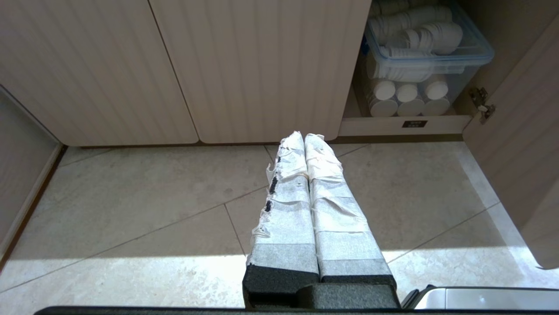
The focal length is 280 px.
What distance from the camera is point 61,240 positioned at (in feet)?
2.50

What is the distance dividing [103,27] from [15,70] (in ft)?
0.89

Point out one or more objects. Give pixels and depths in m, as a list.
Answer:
- floor (130, 210): 0.811 m

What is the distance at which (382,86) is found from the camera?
0.80 meters

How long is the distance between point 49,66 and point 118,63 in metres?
0.16

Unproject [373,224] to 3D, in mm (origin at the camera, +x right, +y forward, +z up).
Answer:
(259, 787, -172)

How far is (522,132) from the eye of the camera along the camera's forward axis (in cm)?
69.0

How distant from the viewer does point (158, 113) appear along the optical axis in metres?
0.77

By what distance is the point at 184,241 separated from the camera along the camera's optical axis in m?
0.76

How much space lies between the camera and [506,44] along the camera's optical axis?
71.6cm

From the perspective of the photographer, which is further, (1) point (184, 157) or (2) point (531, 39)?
(1) point (184, 157)

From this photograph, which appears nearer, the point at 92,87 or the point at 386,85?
the point at 92,87

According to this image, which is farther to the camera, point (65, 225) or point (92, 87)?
point (65, 225)

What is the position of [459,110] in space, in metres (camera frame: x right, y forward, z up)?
(0.565, 0.888, 0.163)

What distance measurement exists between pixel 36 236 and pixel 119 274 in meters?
0.28

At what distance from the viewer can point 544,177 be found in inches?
25.48

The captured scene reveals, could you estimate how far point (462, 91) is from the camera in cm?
87.7

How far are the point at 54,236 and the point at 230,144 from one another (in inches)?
21.79
